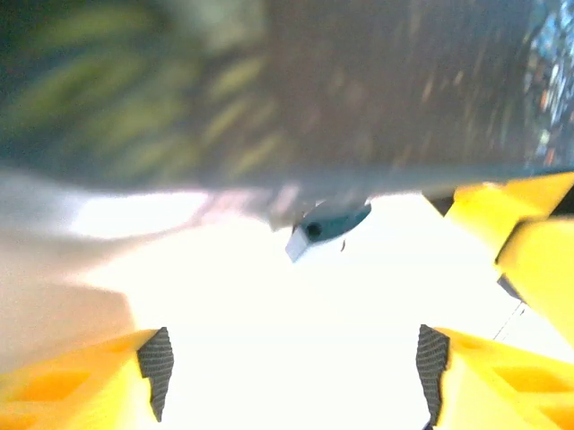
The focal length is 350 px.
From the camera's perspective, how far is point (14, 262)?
74mm

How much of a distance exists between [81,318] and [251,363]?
68 mm

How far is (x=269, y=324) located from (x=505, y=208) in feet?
0.341

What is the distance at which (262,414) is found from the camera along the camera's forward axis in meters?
0.146

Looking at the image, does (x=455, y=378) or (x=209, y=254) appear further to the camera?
(x=209, y=254)

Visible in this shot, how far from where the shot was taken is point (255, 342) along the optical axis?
0.133 meters

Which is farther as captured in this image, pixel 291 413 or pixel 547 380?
pixel 291 413

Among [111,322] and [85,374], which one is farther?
[111,322]

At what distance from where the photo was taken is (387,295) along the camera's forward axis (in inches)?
8.05

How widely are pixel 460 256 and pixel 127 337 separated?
10.53 inches

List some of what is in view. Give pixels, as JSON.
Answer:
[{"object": "small blue-grey metal padlock", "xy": [325, 226]}]

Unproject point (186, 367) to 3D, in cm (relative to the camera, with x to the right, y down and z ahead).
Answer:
(-3.2, 4.9, 11.3)

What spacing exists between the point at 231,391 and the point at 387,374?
13.9 cm

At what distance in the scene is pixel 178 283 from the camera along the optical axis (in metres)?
0.104

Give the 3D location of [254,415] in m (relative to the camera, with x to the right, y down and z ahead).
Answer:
(-0.013, 0.081, 0.142)

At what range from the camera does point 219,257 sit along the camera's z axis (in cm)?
11.3

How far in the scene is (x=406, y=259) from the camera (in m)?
0.213

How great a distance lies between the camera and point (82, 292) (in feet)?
0.280
